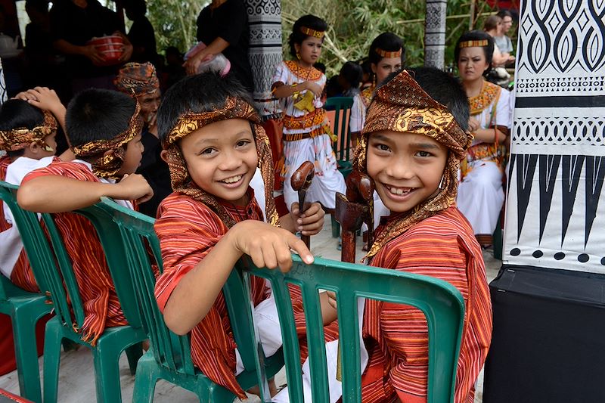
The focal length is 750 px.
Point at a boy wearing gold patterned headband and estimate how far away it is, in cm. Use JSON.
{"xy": [221, 220], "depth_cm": 155.4}
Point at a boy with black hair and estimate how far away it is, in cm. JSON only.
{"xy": [420, 231], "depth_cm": 141.3}
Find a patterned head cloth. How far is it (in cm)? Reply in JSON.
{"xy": [421, 121], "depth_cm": 144.9}
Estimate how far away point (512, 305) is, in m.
1.726
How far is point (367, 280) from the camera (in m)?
1.193
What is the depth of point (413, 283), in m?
1.179
